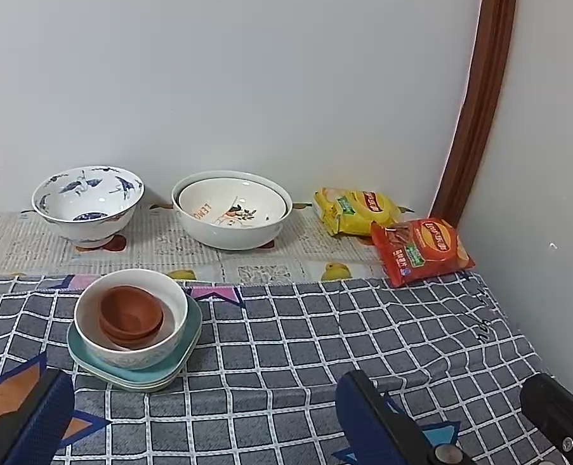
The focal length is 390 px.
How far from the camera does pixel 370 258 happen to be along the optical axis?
67.9 centimetres

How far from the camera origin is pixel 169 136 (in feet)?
2.139

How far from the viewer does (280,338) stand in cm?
48.4

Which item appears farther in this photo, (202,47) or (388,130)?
(388,130)

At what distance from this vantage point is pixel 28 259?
19.98 inches

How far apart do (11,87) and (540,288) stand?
103.4 cm

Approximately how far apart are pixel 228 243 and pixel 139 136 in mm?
255

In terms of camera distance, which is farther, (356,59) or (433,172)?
(433,172)

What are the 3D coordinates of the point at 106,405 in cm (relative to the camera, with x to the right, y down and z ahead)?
(-17.7, 17.5, 33.6)

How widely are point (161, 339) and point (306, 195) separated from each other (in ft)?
1.606

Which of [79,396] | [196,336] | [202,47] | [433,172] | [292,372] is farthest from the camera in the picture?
[433,172]

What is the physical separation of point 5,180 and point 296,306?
0.562 meters

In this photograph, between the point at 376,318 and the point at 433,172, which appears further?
the point at 433,172

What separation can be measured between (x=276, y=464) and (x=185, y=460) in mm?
90

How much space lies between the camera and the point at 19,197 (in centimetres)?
60.2

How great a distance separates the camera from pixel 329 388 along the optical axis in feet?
1.351

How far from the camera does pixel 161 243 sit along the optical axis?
60.3 centimetres

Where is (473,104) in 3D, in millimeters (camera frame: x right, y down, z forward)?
(425, -284, 765)

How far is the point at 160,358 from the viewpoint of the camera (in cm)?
36.5

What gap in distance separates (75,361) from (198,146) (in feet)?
1.423

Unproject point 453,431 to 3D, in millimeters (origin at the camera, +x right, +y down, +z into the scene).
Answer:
(216, 229, 402)

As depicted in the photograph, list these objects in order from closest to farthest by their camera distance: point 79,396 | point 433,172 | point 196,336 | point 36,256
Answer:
point 79,396 → point 196,336 → point 36,256 → point 433,172

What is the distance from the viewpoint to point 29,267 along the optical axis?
491 millimetres
